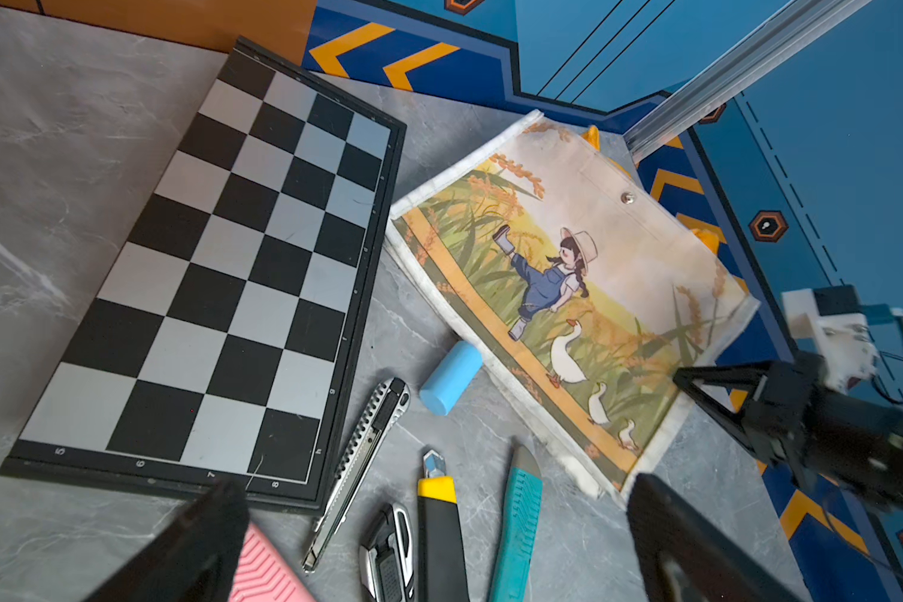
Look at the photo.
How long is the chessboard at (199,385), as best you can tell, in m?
0.312

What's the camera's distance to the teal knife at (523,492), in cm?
34.4

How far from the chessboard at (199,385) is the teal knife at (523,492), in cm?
26.4

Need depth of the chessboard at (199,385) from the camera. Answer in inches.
9.3

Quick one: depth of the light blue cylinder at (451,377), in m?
0.342

